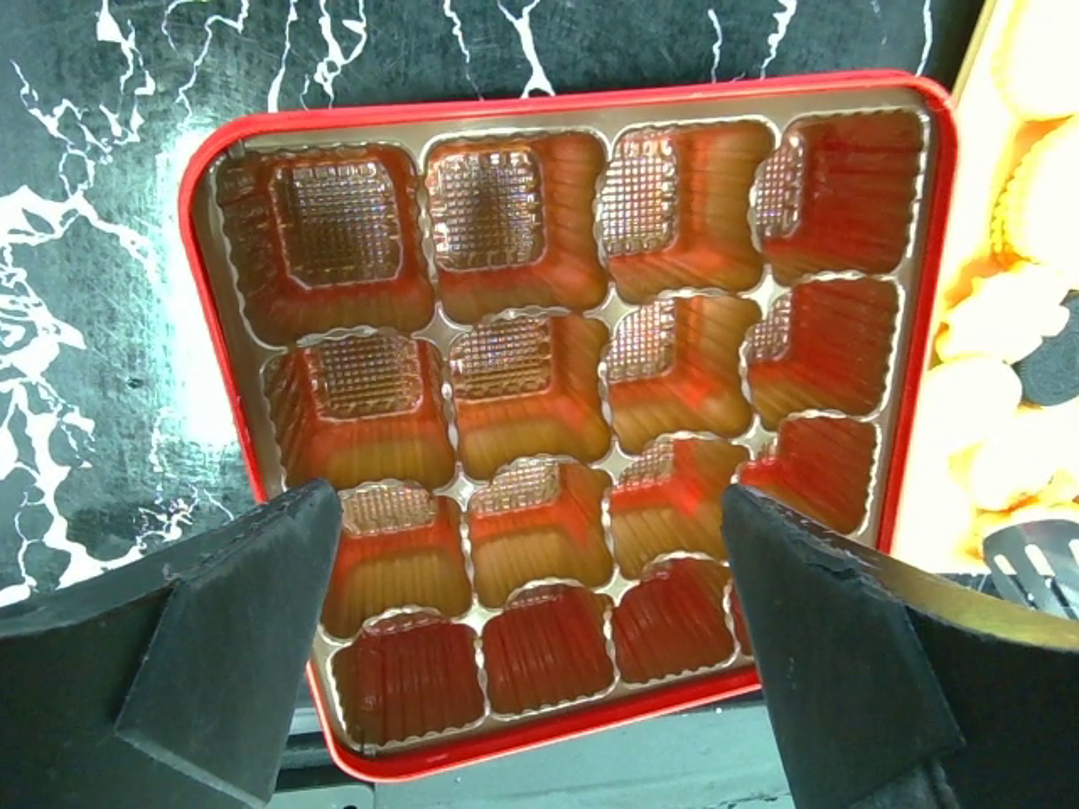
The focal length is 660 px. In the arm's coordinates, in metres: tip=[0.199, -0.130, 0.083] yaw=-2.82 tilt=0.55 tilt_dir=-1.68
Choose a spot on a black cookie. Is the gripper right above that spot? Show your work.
Black cookie: pixel (1047, 371)
Spot straight below the gripper: (482, 392)
Offset right in the picture ~ 0.221 m
Offset up in the picture ~ -0.003 m
Picture right, in the arm's axes = (cos(yaw), sin(yaw)) = (cos(-2.82), sin(-2.82)) = (-0.949, -0.316)
Picture up, in the arm's axes = (-sin(yaw), cos(yaw)) = (0.316, -0.949)
Move = offset right * picture right + offset up * picture up = 0.221 * (-0.949, -0.316) + (-0.003) * (0.316, -0.949) = (-0.211, -0.067) m
New position = tip + move = (0.199, -0.130) + (-0.211, -0.067) = (-0.012, -0.197) m
Distance to move = sqrt((-0.211)**2 + (-0.067)**2) = 0.221 m
Lined up (within 0.02 m)? 0.221 >= 0.02, so no
